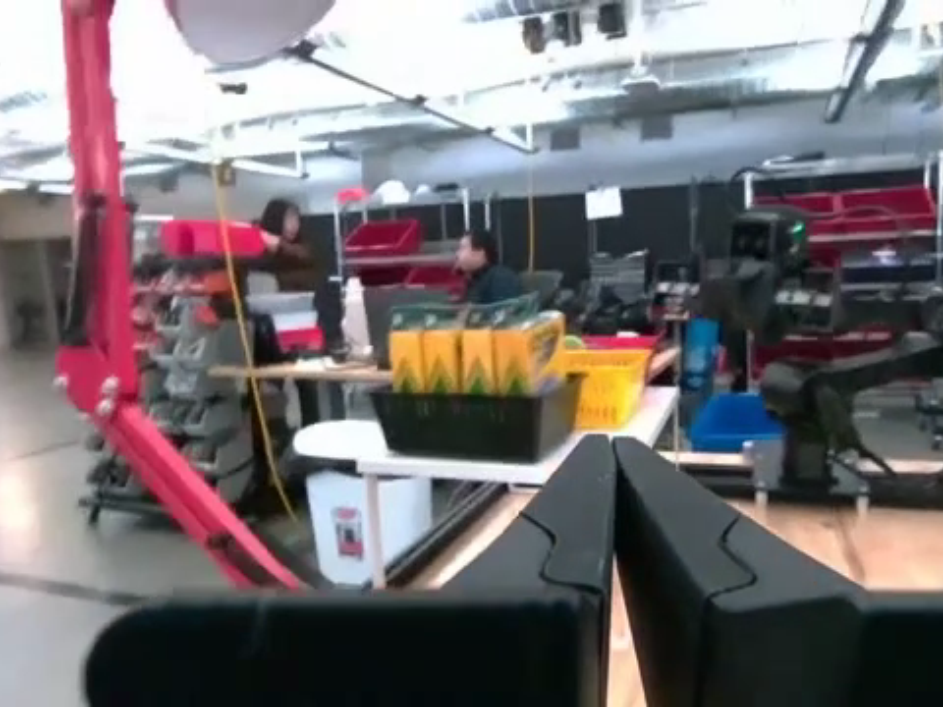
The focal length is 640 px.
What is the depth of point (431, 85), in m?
4.72
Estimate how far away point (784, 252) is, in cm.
62.9
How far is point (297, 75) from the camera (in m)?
4.62
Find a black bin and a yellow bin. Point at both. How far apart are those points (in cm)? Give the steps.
Black bin: pixel (460, 425), depth ≈ 47.3 cm
Yellow bin: pixel (613, 370), depth ≈ 54.5 cm
Offset in the image plane ≈ 12.6 cm
Depth offset = 54.5 - 47.3 = 7.2 cm
Straight-line distance = sqrt(offset in the image plane^2 + depth offset^2) = sqrt(12.6^2 + 7.2^2) = 14.5 cm
